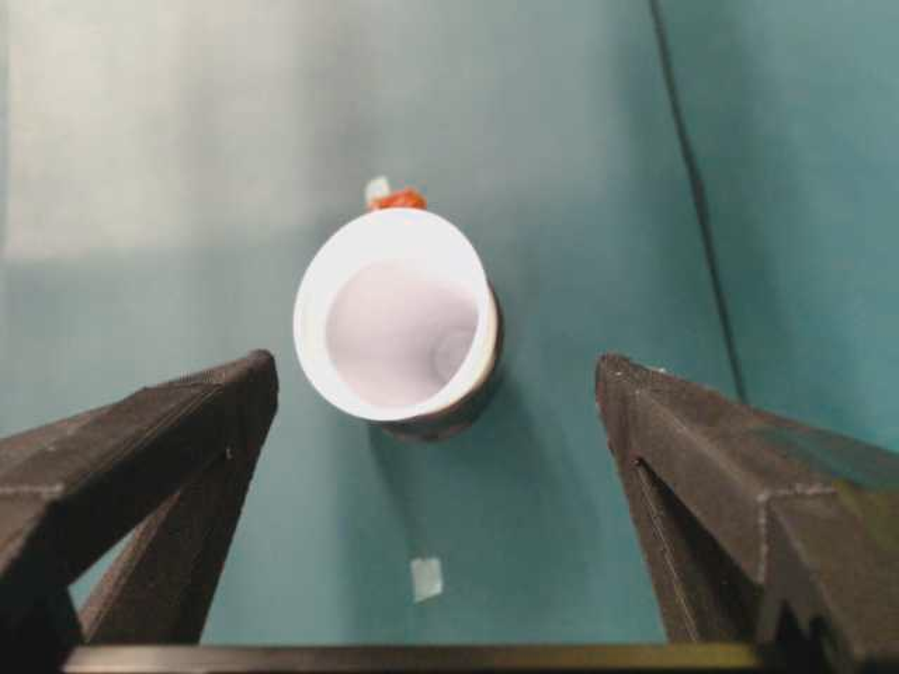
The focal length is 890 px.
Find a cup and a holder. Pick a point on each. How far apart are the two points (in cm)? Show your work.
Cup: at (396, 323), depth ≈ 37.9 cm
Holder: at (450, 413), depth ≈ 35.4 cm
Gap across the image ≈ 4.4 cm
Depth gap = 37.9 - 35.4 = 2.5 cm
Total distance = sqrt(gap across the image^2 + depth gap^2) = sqrt(4.4^2 + 2.5^2) = 5.1 cm
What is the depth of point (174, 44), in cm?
46.2
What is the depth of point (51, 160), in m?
0.445
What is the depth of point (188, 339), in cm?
41.7
